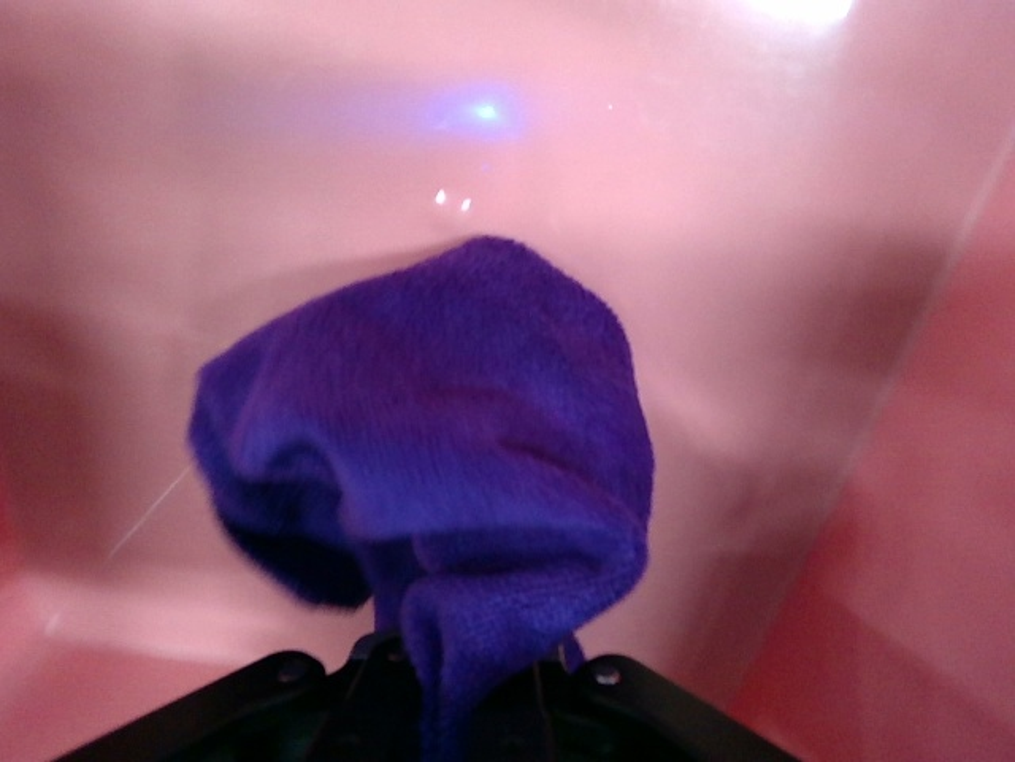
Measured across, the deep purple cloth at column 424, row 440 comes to 9.7 cm.
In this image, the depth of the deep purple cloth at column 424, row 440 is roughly 10.2 cm.
